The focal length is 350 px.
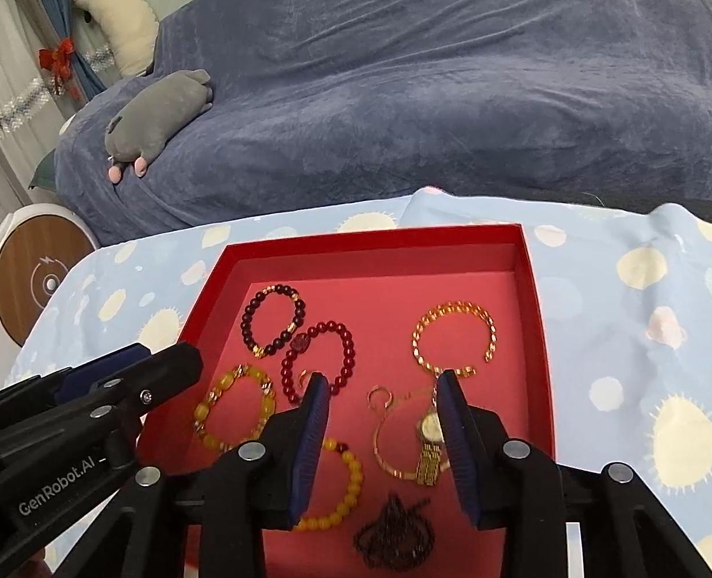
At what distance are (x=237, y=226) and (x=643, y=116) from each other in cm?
82.2

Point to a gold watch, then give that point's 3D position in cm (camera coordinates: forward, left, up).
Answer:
[428,441], at (19.1, -4.1, -8.9)

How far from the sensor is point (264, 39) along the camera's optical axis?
3.300ft

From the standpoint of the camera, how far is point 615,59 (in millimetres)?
617

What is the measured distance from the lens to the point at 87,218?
0.970m

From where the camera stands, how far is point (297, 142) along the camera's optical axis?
2.454 ft

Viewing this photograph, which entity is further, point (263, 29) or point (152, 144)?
point (263, 29)

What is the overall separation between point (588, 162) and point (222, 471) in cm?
81.3

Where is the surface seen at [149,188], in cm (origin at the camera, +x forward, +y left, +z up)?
(88.9, 60.6, 29.2)

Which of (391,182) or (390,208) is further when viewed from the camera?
(391,182)

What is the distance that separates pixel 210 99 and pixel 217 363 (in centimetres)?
119.1

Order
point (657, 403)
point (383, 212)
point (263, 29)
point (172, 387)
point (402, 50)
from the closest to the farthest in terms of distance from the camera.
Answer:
point (172, 387) < point (657, 403) < point (383, 212) < point (402, 50) < point (263, 29)

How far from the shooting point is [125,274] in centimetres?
43.2

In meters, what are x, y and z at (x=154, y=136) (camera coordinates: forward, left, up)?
(0.892, 0.620, 0.463)

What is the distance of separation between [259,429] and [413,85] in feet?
2.497

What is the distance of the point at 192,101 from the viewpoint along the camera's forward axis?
999mm

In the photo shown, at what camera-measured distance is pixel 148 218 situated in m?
0.927

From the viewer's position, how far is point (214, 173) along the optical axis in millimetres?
824
